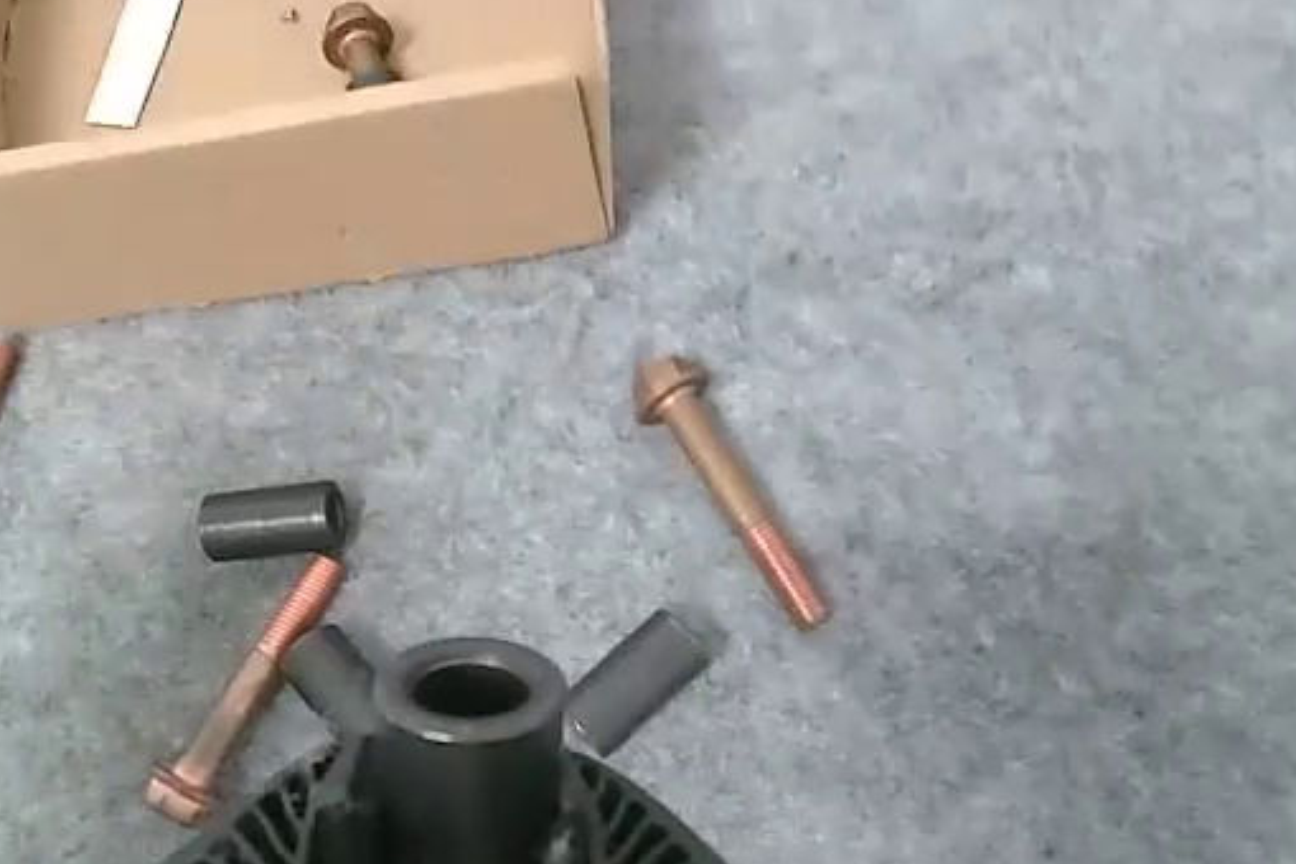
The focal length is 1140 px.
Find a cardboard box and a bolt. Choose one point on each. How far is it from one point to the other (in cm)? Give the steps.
Cardboard box: pixel (263, 181), depth ≈ 27.4 cm
Bolt: pixel (669, 384), depth ≈ 28.0 cm
Difference in the image plane ≈ 10.9 cm
Depth difference = 28.0 − 27.4 = 0.6 cm
Total distance = √(difference in the image plane² + depth difference²) = √(10.9² + 0.6²) = 10.9 cm
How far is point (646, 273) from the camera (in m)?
0.308
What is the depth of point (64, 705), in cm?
30.2
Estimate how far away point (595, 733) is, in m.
0.262
